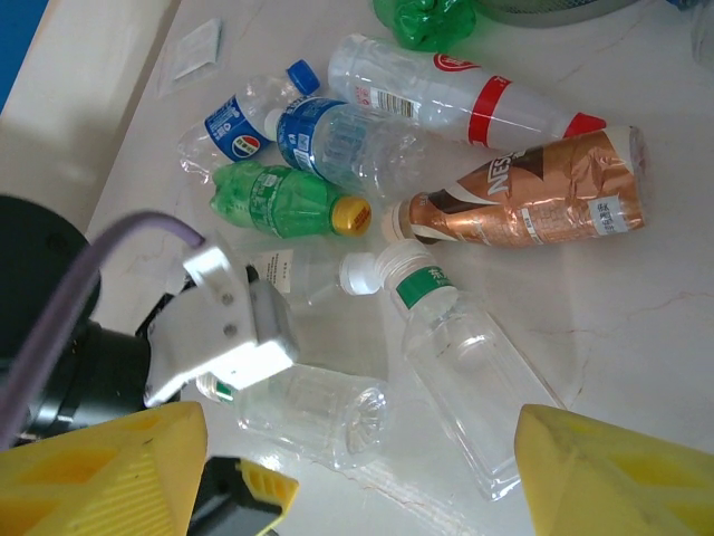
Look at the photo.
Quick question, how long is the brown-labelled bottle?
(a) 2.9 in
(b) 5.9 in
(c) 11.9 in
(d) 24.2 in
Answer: (b)
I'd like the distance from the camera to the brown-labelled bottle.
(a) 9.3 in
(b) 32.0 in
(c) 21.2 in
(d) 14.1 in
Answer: (a)
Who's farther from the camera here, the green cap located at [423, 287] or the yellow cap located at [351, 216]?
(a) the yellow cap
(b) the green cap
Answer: (a)
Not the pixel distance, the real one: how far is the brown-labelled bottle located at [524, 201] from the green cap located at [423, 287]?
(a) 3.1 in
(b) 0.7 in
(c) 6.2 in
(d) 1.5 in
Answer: (a)
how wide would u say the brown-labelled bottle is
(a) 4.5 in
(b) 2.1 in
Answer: (b)
